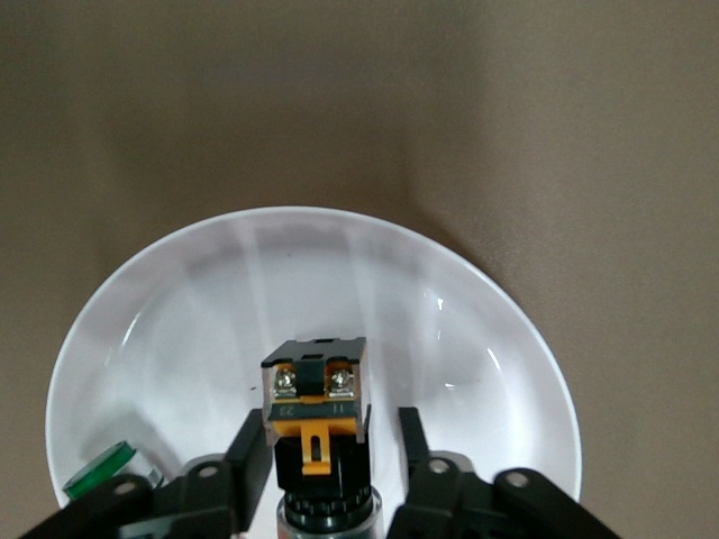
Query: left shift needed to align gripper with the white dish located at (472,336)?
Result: No
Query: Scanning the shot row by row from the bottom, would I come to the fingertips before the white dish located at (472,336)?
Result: Yes
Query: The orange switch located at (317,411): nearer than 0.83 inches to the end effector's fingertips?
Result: No
